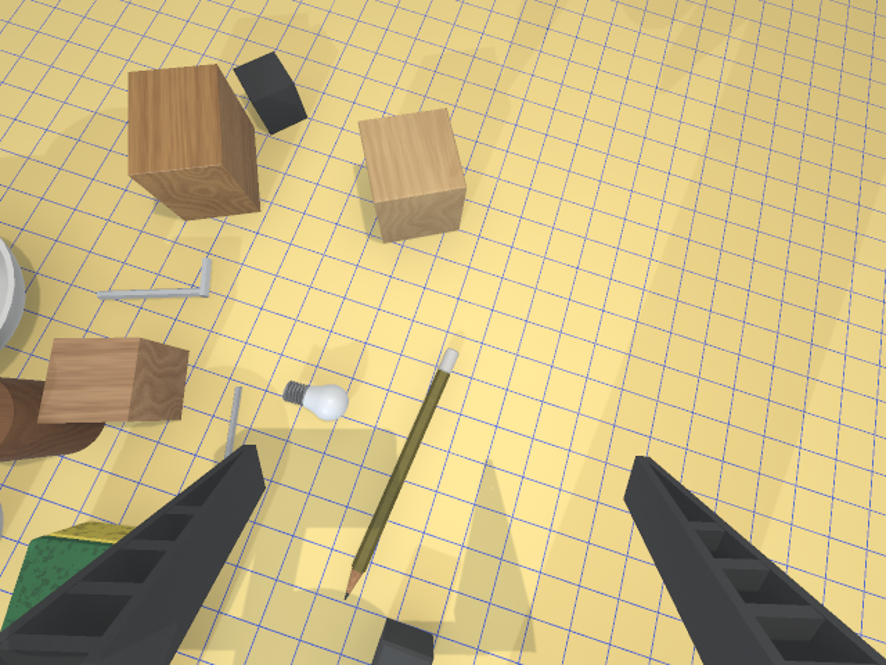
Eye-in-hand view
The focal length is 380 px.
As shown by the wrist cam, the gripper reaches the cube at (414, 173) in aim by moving up.
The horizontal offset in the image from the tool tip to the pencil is 2.4 cm to the left.
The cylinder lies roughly 20.4 cm from the fingertips.
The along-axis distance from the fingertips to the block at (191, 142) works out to 14.7 cm.
